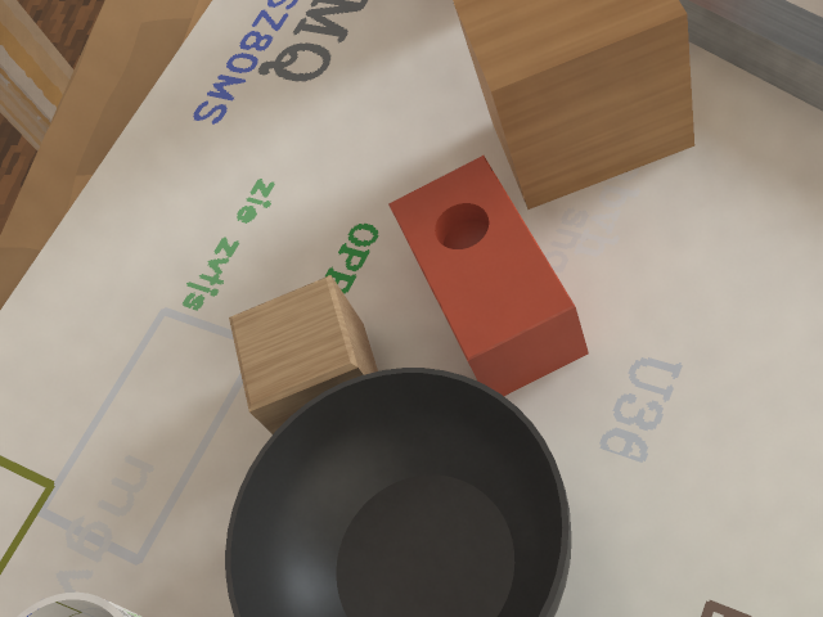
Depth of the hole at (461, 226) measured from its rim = 0.010 metres
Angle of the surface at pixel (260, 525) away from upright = 15°
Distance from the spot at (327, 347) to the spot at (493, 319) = 0.047 metres
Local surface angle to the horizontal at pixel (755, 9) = 0°
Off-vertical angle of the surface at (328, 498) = 46°
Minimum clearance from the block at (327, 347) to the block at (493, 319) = 0.025 metres
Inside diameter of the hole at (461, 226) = 0.016 metres
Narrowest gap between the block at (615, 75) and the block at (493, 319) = 0.007 metres
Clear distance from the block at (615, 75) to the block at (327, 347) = 0.066 metres
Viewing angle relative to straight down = 34°
